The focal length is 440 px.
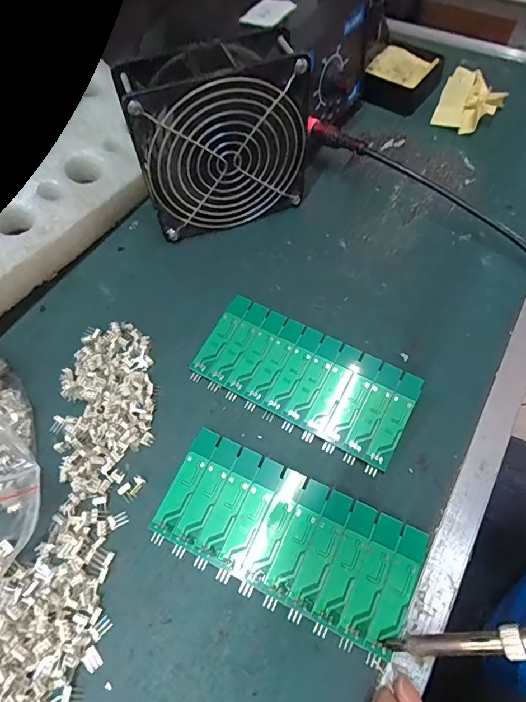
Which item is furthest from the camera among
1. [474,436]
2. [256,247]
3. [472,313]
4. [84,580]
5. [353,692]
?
[256,247]

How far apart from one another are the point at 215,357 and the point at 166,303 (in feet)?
0.21

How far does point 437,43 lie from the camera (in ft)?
1.57

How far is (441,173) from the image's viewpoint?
38.3 centimetres

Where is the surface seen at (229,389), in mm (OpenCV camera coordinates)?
(-22, 25, 286)

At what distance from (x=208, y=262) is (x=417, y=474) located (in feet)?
0.70

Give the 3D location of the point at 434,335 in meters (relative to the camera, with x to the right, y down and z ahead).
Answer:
(0.120, -0.011, 0.306)

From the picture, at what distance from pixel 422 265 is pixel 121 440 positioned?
250 mm

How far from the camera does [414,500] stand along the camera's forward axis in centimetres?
25.3

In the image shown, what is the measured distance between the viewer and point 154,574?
23.8 cm

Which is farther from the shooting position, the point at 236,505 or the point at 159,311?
the point at 159,311

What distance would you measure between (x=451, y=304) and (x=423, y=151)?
0.540 feet

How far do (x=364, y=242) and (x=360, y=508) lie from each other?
0.20 m

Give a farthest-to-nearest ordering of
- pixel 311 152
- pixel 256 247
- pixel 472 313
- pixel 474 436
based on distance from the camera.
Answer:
1. pixel 311 152
2. pixel 256 247
3. pixel 472 313
4. pixel 474 436

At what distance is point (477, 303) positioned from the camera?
1.046 ft

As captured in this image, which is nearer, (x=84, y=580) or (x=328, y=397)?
(x=84, y=580)

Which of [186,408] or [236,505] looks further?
[186,408]

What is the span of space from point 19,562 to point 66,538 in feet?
0.09

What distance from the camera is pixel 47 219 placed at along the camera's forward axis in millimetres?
315

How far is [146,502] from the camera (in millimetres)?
257

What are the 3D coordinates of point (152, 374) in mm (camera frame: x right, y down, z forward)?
(-74, 16, 294)

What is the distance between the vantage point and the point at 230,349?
0.29m

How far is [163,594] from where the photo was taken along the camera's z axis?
234mm
